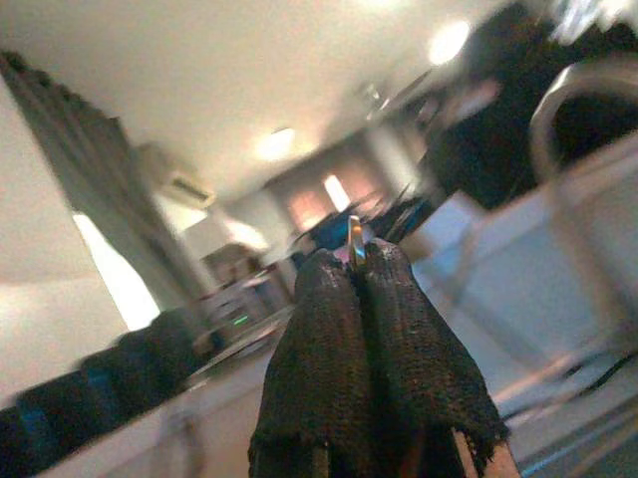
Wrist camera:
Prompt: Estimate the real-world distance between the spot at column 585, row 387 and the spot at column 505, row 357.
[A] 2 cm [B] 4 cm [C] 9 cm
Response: [C]

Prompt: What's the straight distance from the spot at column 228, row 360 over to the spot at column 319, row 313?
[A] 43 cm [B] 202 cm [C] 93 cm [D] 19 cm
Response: [A]

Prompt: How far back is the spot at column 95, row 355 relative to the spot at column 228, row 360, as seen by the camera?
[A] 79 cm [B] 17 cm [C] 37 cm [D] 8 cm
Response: [B]

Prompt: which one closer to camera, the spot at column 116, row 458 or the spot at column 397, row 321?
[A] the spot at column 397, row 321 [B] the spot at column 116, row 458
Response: [A]

